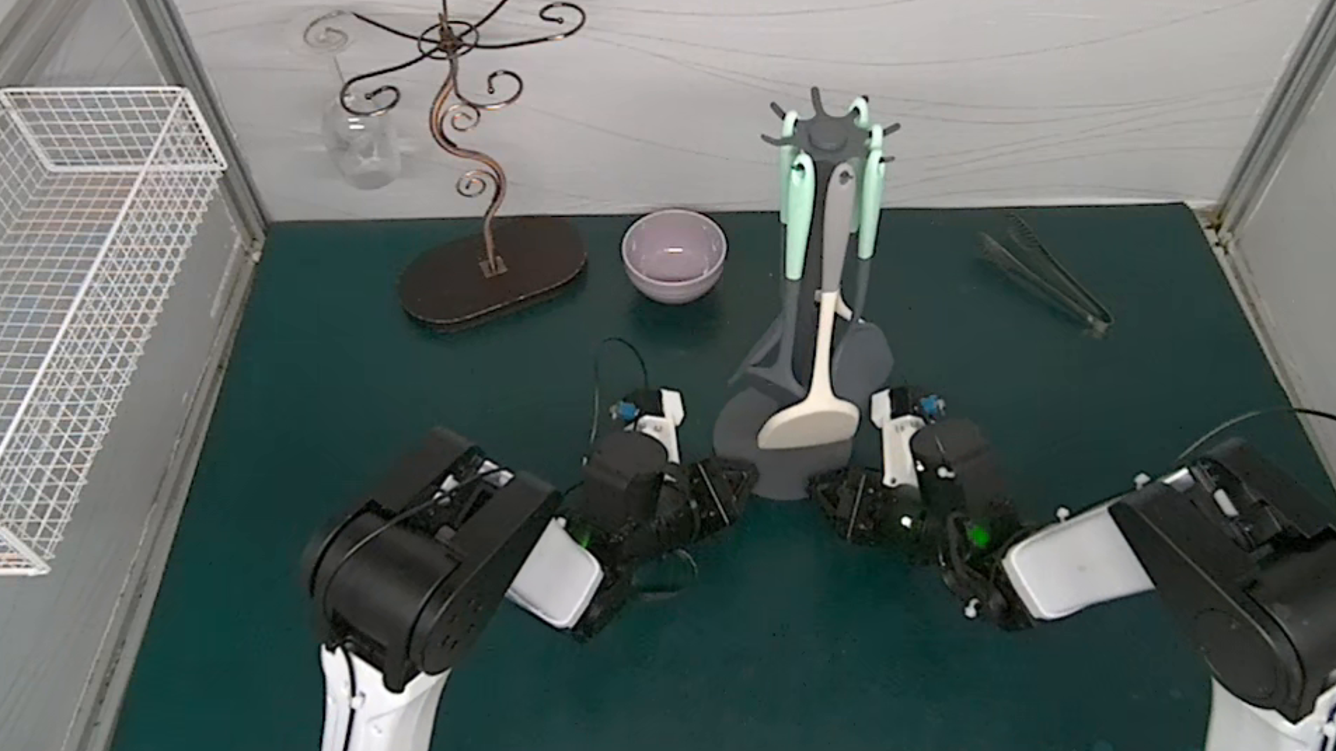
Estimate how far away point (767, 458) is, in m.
1.016
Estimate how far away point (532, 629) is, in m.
0.752
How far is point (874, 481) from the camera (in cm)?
89.0
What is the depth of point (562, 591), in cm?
72.9
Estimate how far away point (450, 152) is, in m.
1.045
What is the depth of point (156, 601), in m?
0.930
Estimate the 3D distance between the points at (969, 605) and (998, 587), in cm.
2.6
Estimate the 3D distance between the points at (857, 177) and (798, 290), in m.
0.109
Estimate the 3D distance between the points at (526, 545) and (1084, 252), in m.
0.841
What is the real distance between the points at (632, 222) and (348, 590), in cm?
65.2
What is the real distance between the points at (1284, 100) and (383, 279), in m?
1.018
